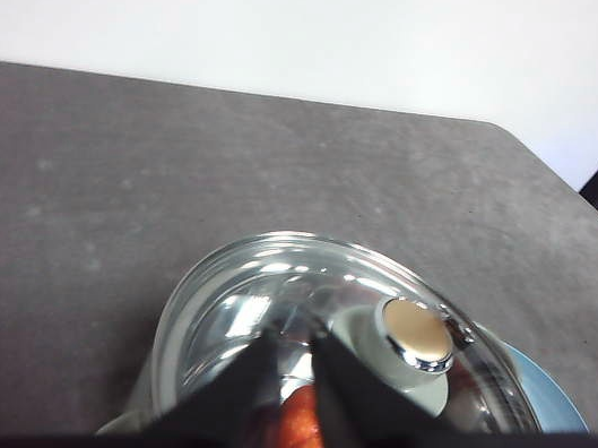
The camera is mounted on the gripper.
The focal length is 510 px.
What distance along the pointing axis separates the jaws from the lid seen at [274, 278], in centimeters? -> About 20 centimeters.
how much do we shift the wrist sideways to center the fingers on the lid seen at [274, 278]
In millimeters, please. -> About 15 millimeters left.
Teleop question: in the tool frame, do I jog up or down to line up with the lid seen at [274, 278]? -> The gripper should go down.
